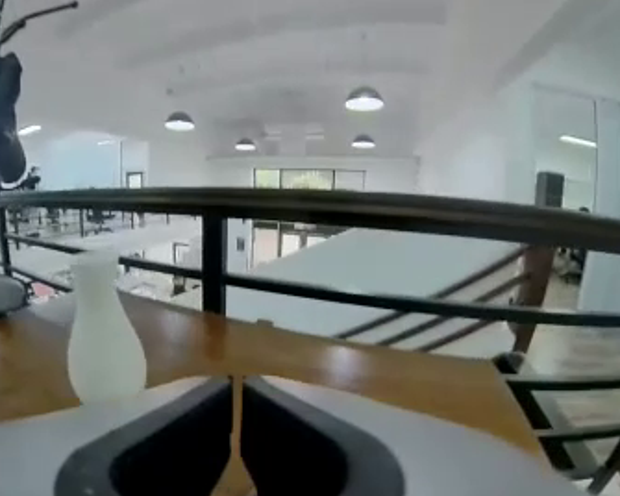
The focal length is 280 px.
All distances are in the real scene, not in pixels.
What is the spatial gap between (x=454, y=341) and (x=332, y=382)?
1908mm

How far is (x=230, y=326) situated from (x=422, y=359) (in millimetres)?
383

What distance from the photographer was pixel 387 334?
203.8 centimetres

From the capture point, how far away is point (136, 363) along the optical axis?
0.904 feet

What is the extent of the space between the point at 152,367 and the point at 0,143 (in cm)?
54.5

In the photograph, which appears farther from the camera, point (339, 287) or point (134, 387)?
point (339, 287)

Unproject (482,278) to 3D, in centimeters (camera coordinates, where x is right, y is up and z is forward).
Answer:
(123.6, -21.5, 194.4)

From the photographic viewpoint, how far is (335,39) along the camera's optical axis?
12.119 ft

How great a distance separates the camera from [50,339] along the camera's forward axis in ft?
1.20

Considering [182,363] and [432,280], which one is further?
[432,280]

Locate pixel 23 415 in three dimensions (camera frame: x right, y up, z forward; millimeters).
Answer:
(-341, -222, 200)

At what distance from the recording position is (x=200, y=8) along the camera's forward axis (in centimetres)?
283.7

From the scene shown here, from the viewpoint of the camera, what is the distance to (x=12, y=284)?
0.12 meters

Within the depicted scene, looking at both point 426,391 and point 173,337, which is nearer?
point 426,391

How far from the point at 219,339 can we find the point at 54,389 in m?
0.30

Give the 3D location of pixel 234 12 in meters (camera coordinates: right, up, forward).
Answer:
(-0.851, 3.248, 3.028)

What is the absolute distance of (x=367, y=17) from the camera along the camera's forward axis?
3225 mm

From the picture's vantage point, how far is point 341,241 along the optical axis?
82.90 inches

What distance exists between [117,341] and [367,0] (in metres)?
4.32

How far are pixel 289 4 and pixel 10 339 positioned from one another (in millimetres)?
4340

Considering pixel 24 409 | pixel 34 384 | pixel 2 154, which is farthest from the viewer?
pixel 2 154

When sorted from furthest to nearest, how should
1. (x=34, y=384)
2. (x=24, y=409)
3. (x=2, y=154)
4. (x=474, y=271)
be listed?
(x=474, y=271)
(x=2, y=154)
(x=34, y=384)
(x=24, y=409)

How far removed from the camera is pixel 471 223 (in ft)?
1.86
